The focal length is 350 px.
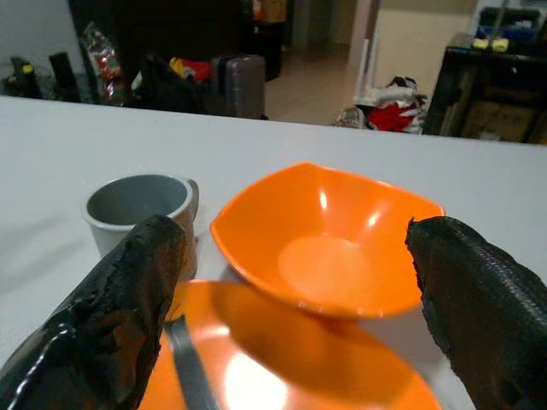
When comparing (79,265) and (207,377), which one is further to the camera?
(79,265)

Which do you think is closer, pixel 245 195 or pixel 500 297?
pixel 500 297

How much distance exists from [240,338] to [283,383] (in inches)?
1.74

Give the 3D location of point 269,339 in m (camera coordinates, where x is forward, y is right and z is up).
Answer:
(0.256, -0.002, -0.100)

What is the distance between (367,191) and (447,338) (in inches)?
10.95

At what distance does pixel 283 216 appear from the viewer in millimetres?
352

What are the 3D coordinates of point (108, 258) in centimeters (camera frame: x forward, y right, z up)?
(7.3, -3.4, -1.2)

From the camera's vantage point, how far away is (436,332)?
87mm

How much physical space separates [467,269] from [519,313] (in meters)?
0.01

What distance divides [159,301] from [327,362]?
19.3cm

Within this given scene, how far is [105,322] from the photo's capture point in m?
0.06

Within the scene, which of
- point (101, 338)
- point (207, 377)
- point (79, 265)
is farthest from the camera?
point (79, 265)

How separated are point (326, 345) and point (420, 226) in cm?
18.3

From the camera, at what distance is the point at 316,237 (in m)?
0.36

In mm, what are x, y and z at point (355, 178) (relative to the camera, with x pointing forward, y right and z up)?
(360, 85, 26)

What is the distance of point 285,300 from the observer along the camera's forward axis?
22.6 centimetres

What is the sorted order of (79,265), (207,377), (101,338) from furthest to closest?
(79,265)
(207,377)
(101,338)

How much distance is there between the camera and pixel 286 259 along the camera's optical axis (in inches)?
13.02

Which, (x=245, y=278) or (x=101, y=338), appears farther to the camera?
(x=245, y=278)

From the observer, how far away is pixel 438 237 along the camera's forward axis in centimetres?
8.6

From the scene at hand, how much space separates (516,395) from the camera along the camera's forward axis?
0.210ft

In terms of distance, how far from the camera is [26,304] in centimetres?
28.6

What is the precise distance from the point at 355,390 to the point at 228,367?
86mm
